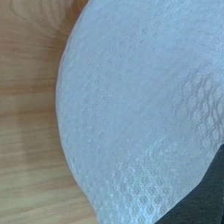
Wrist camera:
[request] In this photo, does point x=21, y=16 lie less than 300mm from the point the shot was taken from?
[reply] yep
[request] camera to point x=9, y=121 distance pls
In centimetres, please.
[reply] Maybe 22.0cm.
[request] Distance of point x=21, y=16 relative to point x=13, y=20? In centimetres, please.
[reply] Straight line: 0.3cm.
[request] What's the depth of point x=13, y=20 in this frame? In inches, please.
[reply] It's roughly 8.3in from the lens.
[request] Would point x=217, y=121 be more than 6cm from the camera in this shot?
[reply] yep
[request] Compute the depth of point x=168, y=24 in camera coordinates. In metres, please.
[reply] Depth: 0.169m.
